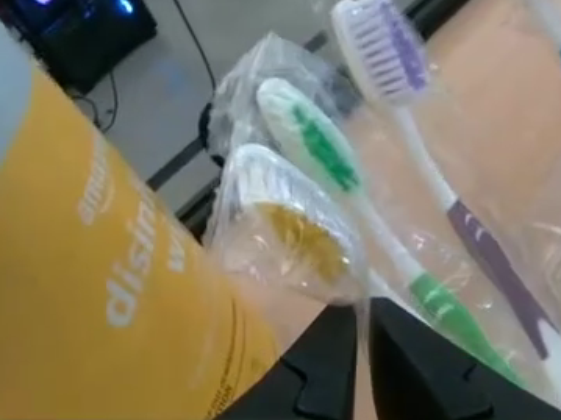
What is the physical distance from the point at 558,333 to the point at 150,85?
211.4 cm

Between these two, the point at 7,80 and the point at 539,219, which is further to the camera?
the point at 539,219

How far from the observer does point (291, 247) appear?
0.113 meters

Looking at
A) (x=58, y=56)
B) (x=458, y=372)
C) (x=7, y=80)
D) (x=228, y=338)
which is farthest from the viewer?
(x=58, y=56)

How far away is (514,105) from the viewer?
0.298m

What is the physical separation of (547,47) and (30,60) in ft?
1.016

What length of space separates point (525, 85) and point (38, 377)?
11.90 inches

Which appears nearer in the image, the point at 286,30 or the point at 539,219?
the point at 539,219

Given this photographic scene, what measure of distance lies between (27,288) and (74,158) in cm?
3.1

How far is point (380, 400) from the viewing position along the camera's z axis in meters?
0.091

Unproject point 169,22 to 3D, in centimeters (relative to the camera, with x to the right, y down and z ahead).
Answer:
(-50.0, -85.1, 235.8)

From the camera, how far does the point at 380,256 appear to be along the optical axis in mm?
124

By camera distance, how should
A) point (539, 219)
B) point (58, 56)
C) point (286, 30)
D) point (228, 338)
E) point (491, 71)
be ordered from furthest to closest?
point (58, 56)
point (286, 30)
point (491, 71)
point (539, 219)
point (228, 338)

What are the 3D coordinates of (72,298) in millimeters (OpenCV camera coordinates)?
(-45, 20, 113)

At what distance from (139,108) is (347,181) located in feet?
6.638

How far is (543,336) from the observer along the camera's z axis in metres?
0.150

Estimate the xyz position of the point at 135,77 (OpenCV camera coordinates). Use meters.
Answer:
(-0.604, -0.555, 2.174)

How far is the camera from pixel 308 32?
1.947 meters

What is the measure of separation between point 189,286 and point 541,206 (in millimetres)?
191

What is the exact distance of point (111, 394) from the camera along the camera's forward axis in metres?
0.129

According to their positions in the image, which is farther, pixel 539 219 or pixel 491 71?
pixel 491 71

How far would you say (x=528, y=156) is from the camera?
27.3 centimetres

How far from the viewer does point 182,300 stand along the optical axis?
150 millimetres
